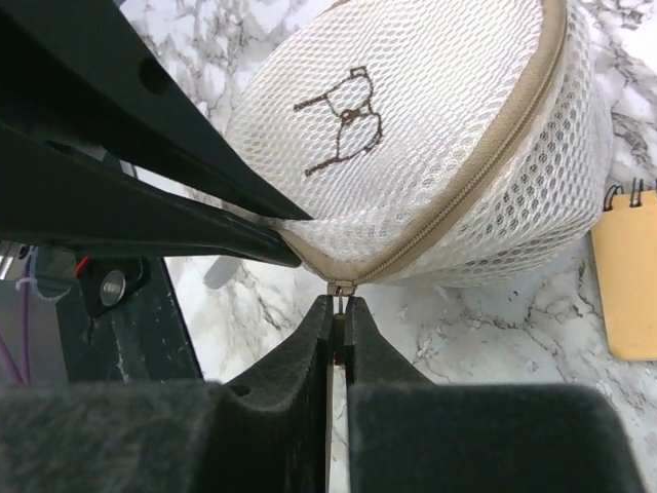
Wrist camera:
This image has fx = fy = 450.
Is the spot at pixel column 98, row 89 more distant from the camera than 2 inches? yes
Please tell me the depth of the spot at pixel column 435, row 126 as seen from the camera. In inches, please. It's roughly 6.3 inches from the lens.
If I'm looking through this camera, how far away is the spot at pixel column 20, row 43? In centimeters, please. 9.1 centimeters from the camera.
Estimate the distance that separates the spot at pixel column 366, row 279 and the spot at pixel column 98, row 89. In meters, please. They're about 0.087 meters apart.
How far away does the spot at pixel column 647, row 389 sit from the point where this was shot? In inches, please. Approximately 7.6 inches.
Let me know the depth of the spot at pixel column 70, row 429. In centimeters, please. It's about 3.3 centimeters away.
